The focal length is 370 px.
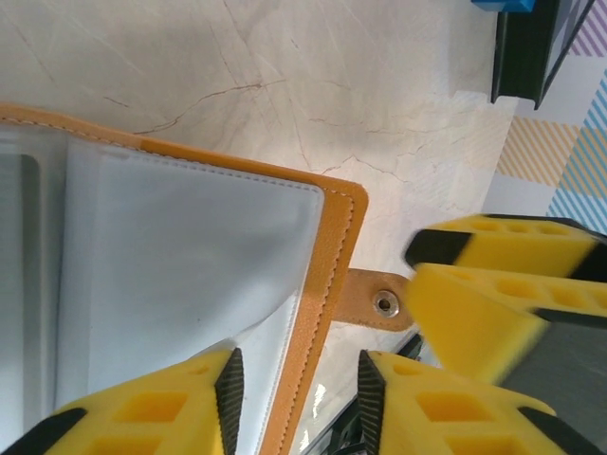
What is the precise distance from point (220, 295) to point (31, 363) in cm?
5.3

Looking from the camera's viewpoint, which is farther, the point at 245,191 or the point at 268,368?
the point at 268,368

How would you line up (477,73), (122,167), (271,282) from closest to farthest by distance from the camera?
(122,167)
(271,282)
(477,73)

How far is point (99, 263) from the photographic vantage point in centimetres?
9.1

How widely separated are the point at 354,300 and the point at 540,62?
320 millimetres

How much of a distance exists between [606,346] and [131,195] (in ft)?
0.384

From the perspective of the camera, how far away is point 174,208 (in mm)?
90

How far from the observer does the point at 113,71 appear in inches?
3.72

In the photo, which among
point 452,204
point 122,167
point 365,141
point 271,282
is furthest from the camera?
point 452,204

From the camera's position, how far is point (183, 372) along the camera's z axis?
7.6 centimetres

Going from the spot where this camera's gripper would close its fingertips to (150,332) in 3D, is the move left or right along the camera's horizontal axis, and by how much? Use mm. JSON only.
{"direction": "left", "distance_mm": 41}

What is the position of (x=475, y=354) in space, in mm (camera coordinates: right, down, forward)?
(49, 34, 101)

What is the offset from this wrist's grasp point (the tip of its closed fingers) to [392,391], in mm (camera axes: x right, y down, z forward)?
(16, -5, -25)

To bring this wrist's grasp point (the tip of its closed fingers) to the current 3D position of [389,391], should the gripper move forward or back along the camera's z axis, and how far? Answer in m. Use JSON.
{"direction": "back", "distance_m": 0.025}

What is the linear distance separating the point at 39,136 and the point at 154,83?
3.4cm

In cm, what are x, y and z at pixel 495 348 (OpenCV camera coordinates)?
(5.2, 3.1, 9.6)

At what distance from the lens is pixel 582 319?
0.089m

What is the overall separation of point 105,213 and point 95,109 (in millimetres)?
29

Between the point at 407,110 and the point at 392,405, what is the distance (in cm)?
20.9

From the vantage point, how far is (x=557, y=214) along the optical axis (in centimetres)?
55.0

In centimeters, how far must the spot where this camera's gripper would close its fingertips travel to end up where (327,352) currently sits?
18.8

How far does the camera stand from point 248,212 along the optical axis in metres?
0.095

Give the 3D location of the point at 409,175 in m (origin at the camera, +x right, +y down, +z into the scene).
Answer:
(0.082, -0.039, 0.276)

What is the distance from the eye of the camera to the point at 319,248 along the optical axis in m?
0.102

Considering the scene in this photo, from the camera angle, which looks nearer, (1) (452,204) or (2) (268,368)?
(2) (268,368)

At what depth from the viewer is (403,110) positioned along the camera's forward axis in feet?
0.757

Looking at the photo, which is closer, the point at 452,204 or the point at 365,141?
the point at 365,141
